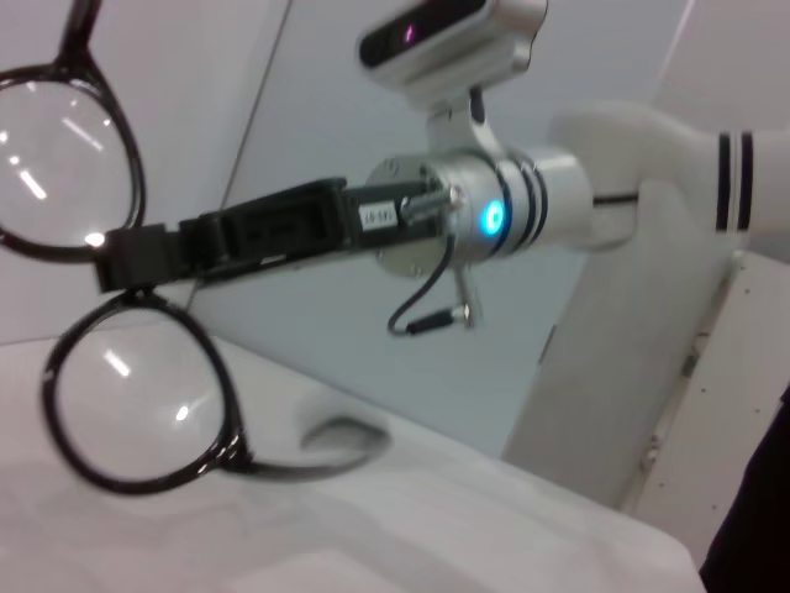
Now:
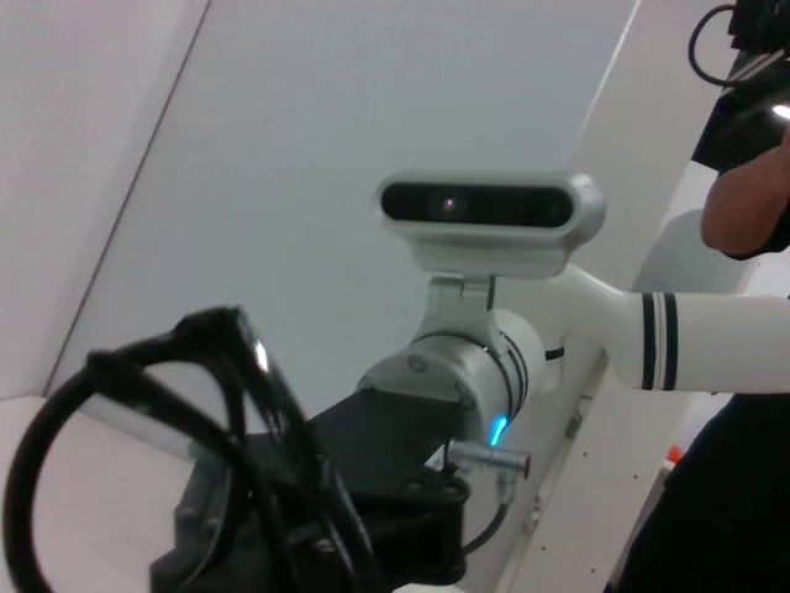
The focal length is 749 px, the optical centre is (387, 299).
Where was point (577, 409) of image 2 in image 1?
[694, 347]
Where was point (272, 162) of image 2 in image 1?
[370, 94]
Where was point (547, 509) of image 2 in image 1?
[664, 447]
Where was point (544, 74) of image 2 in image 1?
out of view
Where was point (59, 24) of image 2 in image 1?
out of view
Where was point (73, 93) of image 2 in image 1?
[191, 37]
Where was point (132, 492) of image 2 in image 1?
[262, 395]
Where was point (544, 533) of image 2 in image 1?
[662, 470]
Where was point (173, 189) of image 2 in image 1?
[282, 127]
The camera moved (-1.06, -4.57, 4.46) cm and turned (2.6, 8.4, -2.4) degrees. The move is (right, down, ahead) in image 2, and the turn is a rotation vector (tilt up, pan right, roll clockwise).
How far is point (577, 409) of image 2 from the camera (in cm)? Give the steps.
Same point in image 1: (694, 347)
Lens distortion: small
Corrected for the turn = (694, 347) rotated by (-2.6, -8.4, 2.4) degrees = (570, 388)
Disparity in y = 388 − 409 = -21 px
Pixels from centre = 388 − 299 = 89 px
Depth = (focal length × move down − pixels from centre × move ahead) ÷ disparity = (749 × (-4.57) − 89 × 4.46) ÷ (-21) = (-3422.93 − 396.94) ÷ (-21) = -3819.87 ÷ (-21) = 181.9 cm
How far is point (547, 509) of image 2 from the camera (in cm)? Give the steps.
Same point in image 1: (664, 447)
Lens distortion: small
Corrected for the turn = (664, 447) rotated by (-2.6, -8.4, 2.4) degrees = (540, 485)
Disparity in y = 485 − 509 = -24 px
Pixels from centre = 485 − 299 = 186 px
Depth = (focal length × move down − pixels from centre × move ahead) ÷ disparity = (749 × (-4.57) − 186 × 4.46) ÷ (-24) = (-3422.93 − 829.56) ÷ (-24) = -4252.49 ÷ (-24) = 177.2 cm
